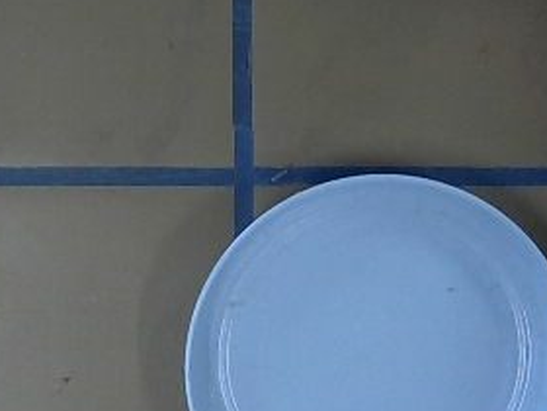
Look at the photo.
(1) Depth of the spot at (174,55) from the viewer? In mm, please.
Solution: The camera is 468 mm from the spot at (174,55).
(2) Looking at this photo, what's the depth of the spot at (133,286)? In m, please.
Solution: It's 0.483 m away.
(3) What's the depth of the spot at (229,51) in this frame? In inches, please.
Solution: Roughly 18.5 in from the viewpoint.
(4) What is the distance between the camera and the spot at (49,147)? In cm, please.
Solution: 47.1 cm.
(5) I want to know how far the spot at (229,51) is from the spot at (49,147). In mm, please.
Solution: Somewhere around 107 mm.
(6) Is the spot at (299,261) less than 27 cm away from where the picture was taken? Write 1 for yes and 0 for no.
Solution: 0
